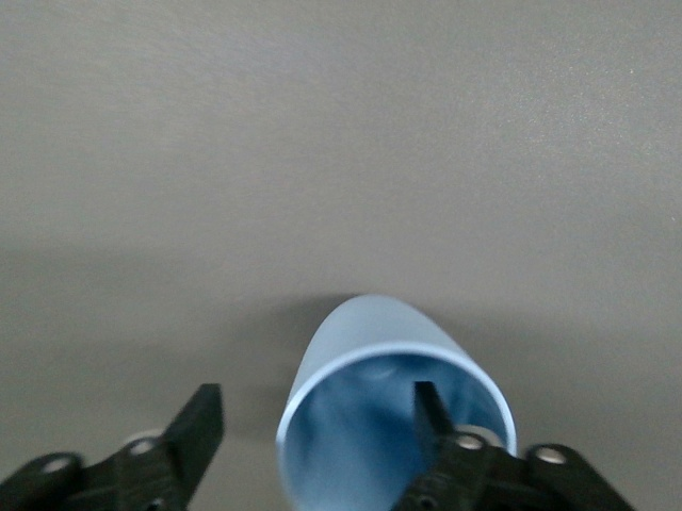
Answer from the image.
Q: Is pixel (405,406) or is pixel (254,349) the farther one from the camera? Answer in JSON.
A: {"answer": "pixel (254,349)"}
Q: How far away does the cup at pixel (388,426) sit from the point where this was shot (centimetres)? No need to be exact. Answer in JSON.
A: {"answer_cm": 19}
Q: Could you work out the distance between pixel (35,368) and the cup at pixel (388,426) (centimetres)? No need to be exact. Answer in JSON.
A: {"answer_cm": 20}
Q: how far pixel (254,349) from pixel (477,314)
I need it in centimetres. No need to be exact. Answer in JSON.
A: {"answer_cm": 13}
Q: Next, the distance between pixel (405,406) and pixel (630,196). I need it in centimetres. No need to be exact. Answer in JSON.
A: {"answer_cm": 17}
